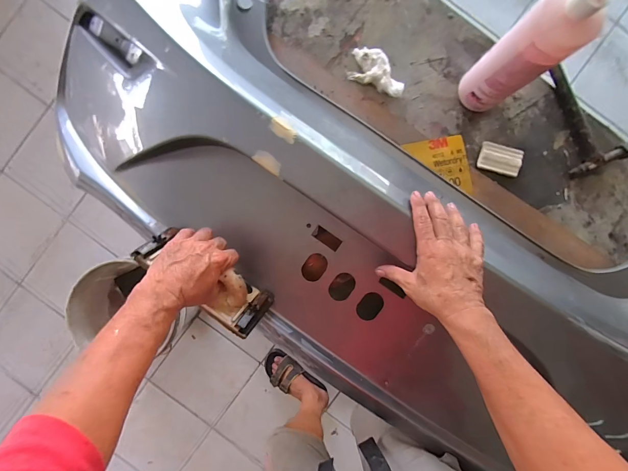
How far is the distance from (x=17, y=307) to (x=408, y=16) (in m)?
1.551

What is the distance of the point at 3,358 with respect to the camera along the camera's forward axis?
1.182 meters

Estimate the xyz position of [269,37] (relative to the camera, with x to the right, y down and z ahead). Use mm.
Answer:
(-81, -366, 592)

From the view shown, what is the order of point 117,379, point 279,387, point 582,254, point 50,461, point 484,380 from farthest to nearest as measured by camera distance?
point 279,387 > point 582,254 > point 484,380 > point 117,379 > point 50,461

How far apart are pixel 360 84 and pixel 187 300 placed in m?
0.473

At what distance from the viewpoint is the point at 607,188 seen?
59.5cm

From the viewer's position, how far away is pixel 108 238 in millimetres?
1211

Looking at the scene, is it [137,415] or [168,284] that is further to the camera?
[137,415]

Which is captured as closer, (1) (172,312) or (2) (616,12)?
(1) (172,312)

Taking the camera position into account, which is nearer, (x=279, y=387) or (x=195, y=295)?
(x=195, y=295)

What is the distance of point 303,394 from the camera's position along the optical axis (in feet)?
3.560

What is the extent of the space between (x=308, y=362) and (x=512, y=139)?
0.546 meters

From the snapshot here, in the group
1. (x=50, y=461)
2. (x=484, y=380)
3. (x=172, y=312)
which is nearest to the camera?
(x=50, y=461)

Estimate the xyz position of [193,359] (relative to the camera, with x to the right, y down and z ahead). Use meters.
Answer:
(-0.448, 0.460, 1.192)

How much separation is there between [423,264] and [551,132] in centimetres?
41.5

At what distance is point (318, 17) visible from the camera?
1.959 ft

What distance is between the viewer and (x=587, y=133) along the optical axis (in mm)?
580

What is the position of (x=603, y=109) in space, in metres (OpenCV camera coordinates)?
(1.097, -0.479, 1.219)

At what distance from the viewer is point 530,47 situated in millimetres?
404

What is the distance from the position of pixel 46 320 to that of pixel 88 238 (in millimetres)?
337

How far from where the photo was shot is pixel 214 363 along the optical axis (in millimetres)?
1190

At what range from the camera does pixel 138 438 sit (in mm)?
1161

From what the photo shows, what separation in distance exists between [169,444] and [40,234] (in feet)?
2.973
